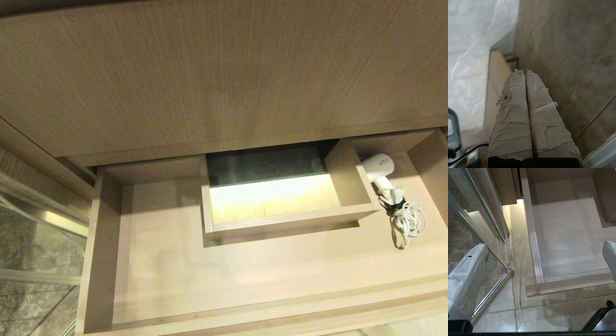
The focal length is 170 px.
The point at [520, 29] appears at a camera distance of 0.782m.
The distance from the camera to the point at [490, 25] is 0.739m.
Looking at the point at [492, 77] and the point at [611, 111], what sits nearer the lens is the point at [611, 111].
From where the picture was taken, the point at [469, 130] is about 1.284m away.
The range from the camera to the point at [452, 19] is 0.634m.
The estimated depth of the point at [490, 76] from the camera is 0.903m.
